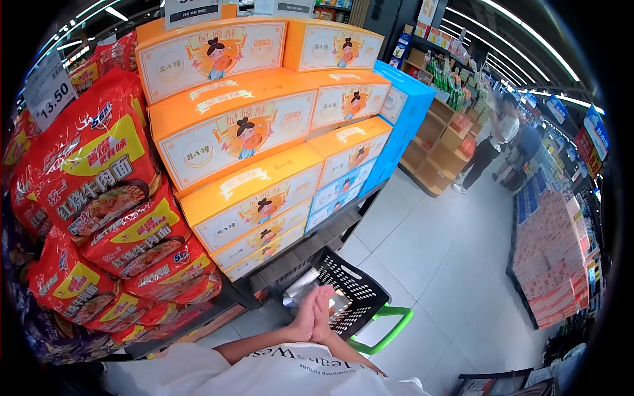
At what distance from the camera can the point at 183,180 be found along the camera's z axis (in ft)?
0.902

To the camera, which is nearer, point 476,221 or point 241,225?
point 241,225

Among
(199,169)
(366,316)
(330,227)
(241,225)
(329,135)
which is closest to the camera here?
(199,169)

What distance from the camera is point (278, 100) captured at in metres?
0.283

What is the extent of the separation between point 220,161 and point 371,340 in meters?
0.687

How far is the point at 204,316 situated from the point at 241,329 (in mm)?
519

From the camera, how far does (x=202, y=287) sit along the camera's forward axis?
0.426 meters

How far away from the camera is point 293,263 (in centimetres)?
97.1

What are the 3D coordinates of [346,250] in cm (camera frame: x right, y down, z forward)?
(32.2, 34.2, 161.4)

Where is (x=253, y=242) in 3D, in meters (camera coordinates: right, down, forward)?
(-0.120, 0.077, 0.451)

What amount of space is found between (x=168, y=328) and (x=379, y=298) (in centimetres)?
98.9

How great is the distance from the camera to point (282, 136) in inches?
14.16

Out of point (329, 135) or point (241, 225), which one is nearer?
point (241, 225)

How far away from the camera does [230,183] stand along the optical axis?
12.87 inches

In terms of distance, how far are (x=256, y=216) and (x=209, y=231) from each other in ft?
0.321

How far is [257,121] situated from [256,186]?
0.109m

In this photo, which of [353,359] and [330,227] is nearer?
[353,359]

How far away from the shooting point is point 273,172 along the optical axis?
35.3cm

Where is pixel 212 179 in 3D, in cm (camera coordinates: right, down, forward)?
(-16.3, -5.1, 32.5)

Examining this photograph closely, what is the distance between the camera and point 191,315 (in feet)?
2.196

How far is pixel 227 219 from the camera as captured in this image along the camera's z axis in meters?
0.327

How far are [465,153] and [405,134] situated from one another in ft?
5.385

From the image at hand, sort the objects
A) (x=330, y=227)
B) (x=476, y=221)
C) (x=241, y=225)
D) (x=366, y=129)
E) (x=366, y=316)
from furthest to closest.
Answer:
(x=476, y=221), (x=330, y=227), (x=366, y=316), (x=366, y=129), (x=241, y=225)
